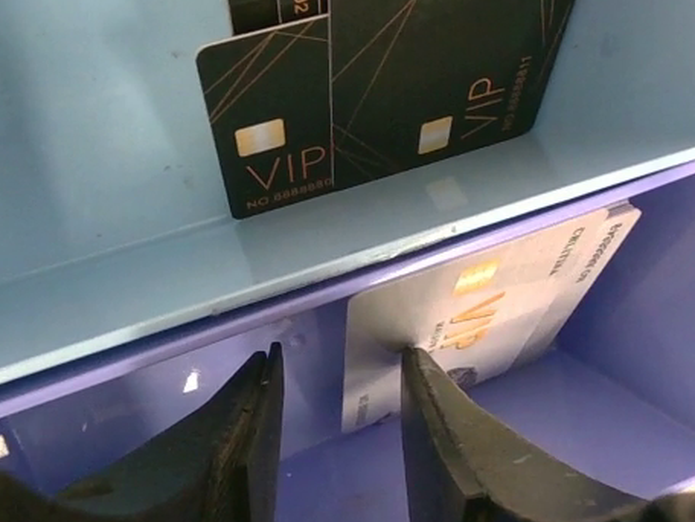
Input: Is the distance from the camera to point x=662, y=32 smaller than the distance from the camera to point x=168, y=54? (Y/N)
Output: Y
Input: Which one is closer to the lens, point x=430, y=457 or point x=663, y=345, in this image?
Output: Point x=430, y=457
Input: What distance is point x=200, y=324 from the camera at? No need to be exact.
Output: 4in
